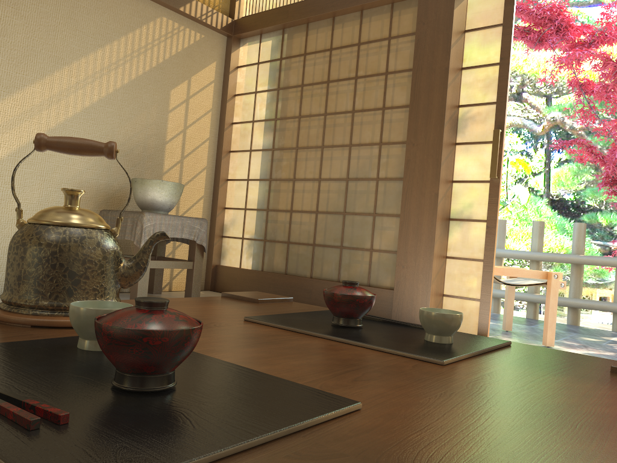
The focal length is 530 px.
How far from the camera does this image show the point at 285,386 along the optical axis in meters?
0.55

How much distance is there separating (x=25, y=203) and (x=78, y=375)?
3.34m

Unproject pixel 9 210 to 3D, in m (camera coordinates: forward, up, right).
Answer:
(3.37, 0.13, -1.89)

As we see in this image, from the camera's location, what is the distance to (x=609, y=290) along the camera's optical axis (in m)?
8.27

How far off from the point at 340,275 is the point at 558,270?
6052 mm

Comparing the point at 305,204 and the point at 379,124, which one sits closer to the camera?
the point at 379,124

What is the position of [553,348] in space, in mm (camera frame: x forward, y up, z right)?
(3807, -831, 1745)

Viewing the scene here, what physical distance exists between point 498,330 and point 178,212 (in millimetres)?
2838

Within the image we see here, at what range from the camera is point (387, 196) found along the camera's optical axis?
3.70 metres

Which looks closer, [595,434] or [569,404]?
[595,434]

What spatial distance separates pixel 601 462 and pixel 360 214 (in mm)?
3395

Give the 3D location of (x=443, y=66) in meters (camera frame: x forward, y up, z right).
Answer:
(3.40, 1.05, 0.86)

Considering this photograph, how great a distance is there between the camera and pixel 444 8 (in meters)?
3.42

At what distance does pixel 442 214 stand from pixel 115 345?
10.3ft

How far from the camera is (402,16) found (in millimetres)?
3717

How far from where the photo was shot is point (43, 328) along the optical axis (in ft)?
2.53

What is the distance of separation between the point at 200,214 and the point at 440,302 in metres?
2.18

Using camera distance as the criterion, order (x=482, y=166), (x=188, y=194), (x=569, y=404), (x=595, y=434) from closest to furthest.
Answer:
1. (x=595, y=434)
2. (x=569, y=404)
3. (x=482, y=166)
4. (x=188, y=194)

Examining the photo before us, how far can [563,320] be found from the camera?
21.8ft

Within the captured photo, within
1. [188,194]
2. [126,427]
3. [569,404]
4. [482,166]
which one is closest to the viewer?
[126,427]

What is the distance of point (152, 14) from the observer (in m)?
4.09

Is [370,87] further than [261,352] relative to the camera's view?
Yes

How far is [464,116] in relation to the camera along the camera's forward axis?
3506mm
